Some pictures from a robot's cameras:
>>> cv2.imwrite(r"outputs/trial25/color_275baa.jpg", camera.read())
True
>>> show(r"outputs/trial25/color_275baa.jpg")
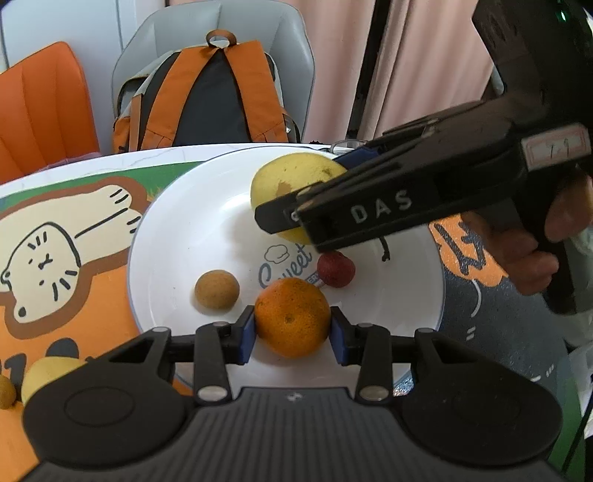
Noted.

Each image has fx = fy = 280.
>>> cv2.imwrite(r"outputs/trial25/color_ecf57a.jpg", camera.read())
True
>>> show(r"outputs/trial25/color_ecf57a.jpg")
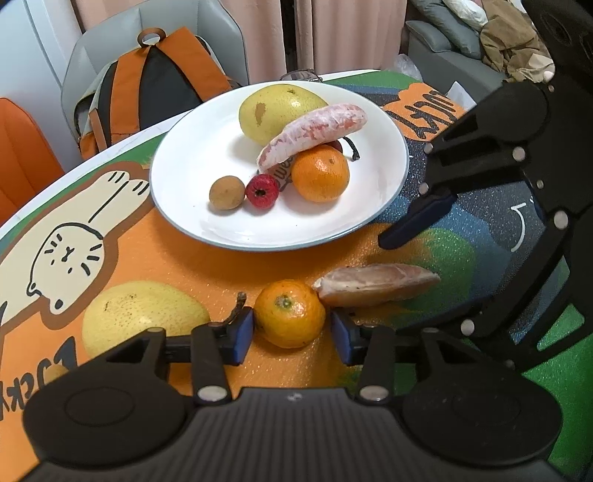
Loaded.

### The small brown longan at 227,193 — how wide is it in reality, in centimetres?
2.7 cm.

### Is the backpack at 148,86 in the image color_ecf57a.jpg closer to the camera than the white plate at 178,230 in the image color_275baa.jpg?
No.

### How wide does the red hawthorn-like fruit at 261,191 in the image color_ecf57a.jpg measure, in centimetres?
2.4 cm.

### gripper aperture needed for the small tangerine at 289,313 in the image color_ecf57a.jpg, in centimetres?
3.7 cm.

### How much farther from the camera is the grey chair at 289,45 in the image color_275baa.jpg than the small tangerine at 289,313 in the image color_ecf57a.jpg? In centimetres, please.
32.5 cm.

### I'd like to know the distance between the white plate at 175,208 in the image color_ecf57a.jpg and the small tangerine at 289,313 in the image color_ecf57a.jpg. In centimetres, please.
11.2 cm.

